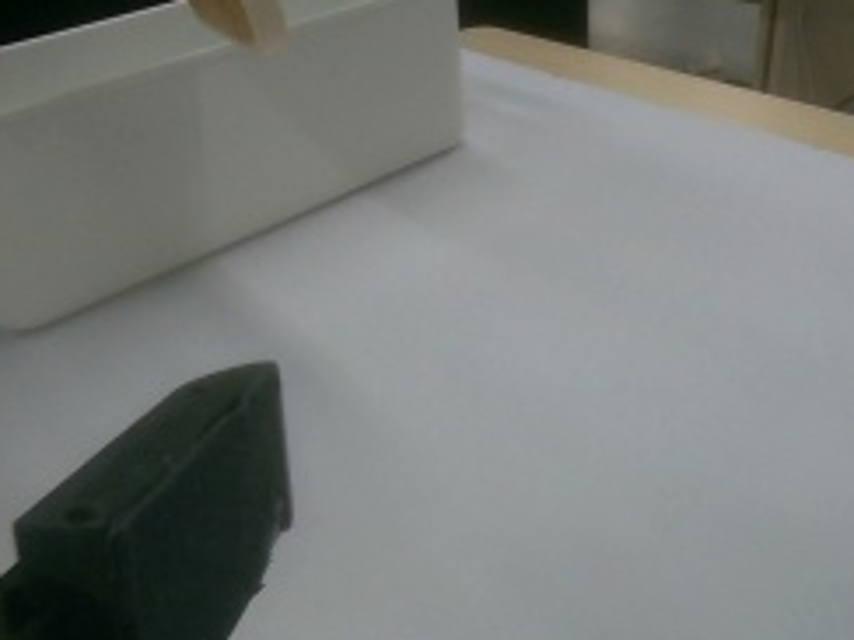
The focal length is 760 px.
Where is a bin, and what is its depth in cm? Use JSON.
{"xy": [159, 124], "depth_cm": 32.6}
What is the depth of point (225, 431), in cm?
7.9
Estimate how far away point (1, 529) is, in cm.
25.0
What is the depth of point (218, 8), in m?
0.26
